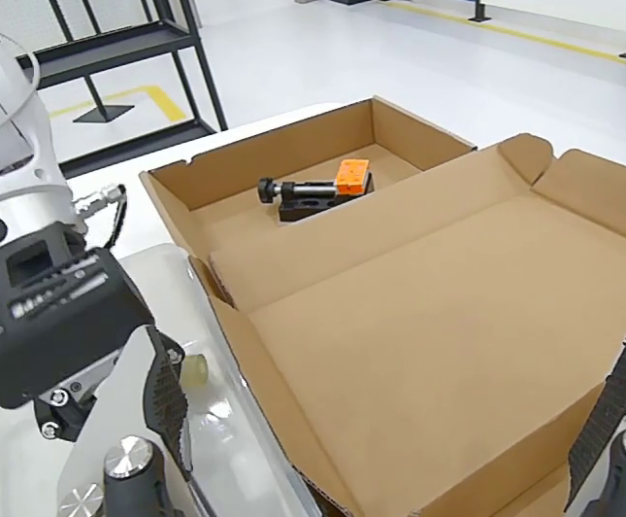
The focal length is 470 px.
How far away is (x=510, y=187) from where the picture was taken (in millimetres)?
454

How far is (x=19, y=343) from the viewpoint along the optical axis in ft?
0.626

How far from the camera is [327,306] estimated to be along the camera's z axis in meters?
0.369

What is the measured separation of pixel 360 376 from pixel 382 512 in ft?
0.304

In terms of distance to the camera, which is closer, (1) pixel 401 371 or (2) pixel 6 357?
(2) pixel 6 357

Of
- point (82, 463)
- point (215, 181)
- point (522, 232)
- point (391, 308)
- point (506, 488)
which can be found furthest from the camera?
point (215, 181)

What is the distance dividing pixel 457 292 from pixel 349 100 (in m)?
2.587

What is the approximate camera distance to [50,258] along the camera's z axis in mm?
250

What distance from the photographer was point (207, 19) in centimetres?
475.7

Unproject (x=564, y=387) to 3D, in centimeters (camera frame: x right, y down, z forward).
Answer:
(14.6, 7.8, 25.7)

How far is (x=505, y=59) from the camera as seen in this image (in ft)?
9.589

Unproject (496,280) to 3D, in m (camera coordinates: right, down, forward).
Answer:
(0.136, 0.019, 0.351)

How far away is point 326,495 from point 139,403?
0.149 metres

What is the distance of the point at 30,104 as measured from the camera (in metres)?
0.301

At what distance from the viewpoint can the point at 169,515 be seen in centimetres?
7.4

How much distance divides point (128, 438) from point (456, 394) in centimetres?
22.4

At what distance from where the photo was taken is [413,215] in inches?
17.18

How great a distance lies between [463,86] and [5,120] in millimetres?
2756

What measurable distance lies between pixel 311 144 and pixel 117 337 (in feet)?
1.601

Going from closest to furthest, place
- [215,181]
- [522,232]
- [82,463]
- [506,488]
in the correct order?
1. [82,463]
2. [506,488]
3. [522,232]
4. [215,181]

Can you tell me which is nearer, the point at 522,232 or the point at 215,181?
the point at 522,232

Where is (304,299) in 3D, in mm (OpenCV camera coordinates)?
(-12, 36, 382)

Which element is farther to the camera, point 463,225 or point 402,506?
point 463,225
